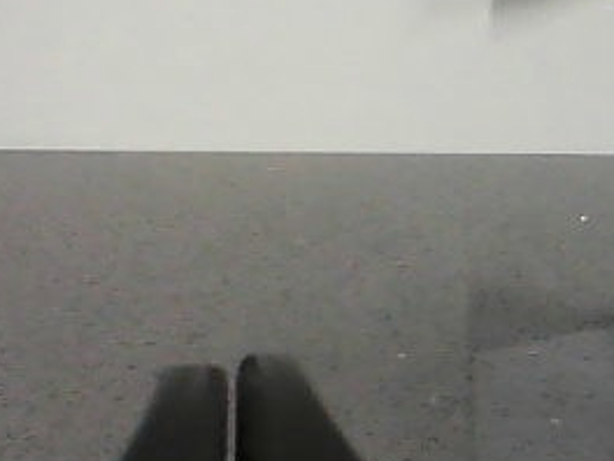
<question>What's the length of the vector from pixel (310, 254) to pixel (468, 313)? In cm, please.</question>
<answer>I'd say 8.7 cm.</answer>
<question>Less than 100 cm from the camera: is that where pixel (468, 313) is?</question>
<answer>Yes</answer>
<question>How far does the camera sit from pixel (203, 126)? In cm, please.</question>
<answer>70.4 cm.</answer>
